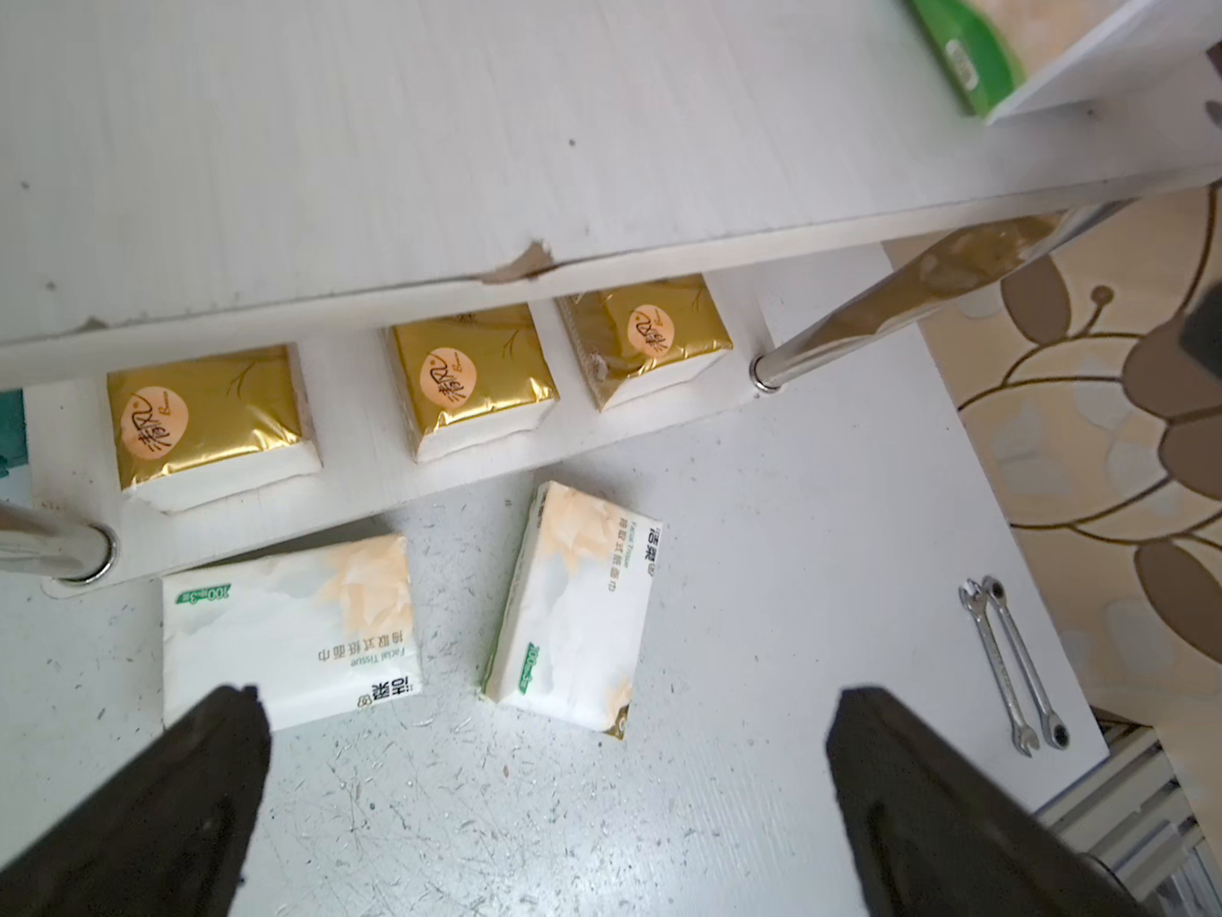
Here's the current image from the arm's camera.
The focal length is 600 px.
1. Moving the white tissue box at (299,627) horizontally to reach the white tissue pack at (563,668): right or left?
right
2. Vertically in the image, from the gold tissue pack at (478,392) to the white tissue box at (299,627): up or down?
down
3. Is the white tissue pack at (563,668) too big across to fit between gripper fingers set to 4 centimeters? Write 1 for yes and 0 for no.
1
4. Assuming the white tissue pack at (563,668) stays put, should the gold tissue pack at (478,392) be carried down or up in the picture to reach it?
down
